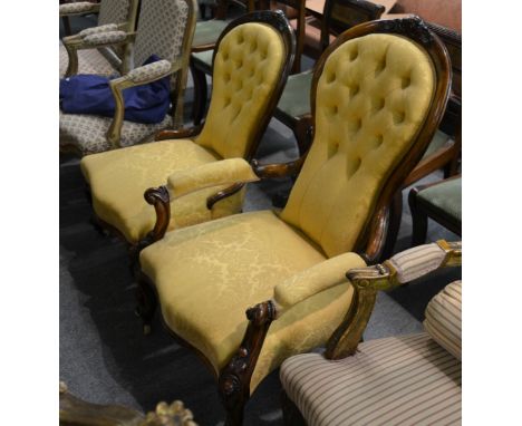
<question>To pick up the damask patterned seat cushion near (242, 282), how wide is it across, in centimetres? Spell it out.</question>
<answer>sixty-one centimetres</answer>
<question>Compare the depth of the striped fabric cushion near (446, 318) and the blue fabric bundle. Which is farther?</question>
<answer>the blue fabric bundle</answer>
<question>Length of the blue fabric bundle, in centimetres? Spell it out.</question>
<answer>forty-three centimetres</answer>
